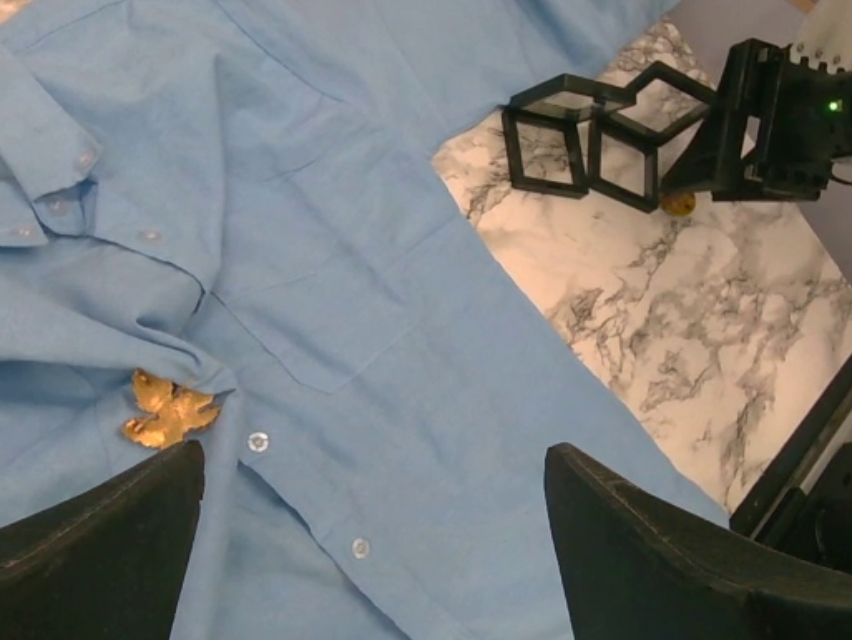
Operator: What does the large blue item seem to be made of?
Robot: It seems to be made of woven fabric, perhaps cotton.
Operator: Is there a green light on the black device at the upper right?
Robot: Yes, a small green light is glowing on it.
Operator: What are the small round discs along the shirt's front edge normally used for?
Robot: Fastening the shirt closed
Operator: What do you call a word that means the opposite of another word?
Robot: An antonym
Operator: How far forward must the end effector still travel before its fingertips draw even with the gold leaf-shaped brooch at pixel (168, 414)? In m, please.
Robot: For the fingertips to be even with the gold leaf-shaped brooch at pixel (168, 414), the arm must advance 0.101 meters.
